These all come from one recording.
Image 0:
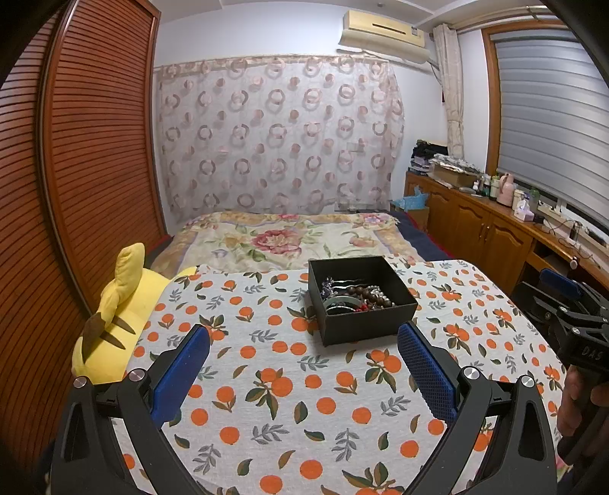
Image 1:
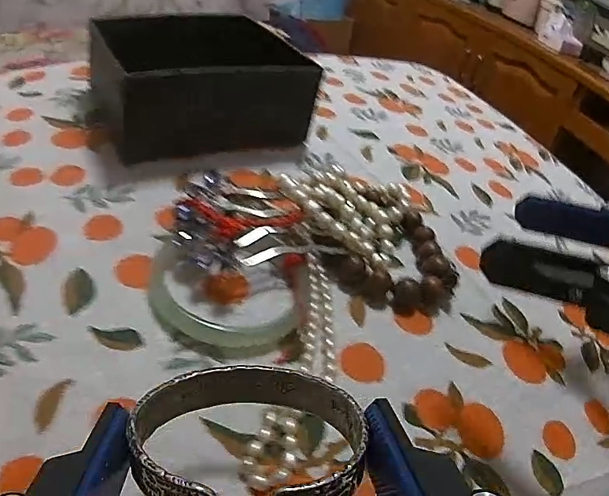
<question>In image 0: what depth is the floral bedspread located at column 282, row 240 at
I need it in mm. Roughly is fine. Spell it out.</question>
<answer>One thousand two hundred twenty-three millimetres</answer>
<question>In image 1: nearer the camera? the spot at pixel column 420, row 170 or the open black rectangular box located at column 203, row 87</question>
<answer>The open black rectangular box located at column 203, row 87</answer>
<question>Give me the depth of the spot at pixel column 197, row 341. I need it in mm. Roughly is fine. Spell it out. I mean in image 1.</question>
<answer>One hundred eighty-seven millimetres</answer>
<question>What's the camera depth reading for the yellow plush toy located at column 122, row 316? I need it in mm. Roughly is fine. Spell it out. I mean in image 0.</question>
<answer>Four hundred twenty-one millimetres</answer>
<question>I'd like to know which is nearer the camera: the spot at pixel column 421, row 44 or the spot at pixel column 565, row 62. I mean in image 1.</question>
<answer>The spot at pixel column 565, row 62</answer>
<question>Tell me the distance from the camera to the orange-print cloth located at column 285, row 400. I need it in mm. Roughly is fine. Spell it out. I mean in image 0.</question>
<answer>Two hundred twenty-three millimetres</answer>
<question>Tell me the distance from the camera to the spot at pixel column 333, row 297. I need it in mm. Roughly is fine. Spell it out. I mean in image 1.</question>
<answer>Two hundred twenty-four millimetres</answer>
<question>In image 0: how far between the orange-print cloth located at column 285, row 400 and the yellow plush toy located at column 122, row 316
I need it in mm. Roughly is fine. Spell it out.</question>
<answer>Four hundred fifty-nine millimetres</answer>
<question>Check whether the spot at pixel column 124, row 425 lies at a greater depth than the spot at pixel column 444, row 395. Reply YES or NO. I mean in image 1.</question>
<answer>NO</answer>
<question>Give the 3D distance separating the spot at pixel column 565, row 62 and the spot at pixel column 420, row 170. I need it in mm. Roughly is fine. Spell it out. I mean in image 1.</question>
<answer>One thousand two hundred forty-five millimetres</answer>
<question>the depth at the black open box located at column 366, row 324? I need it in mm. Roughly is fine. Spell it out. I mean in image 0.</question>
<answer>Two hundred eighty-one millimetres</answer>
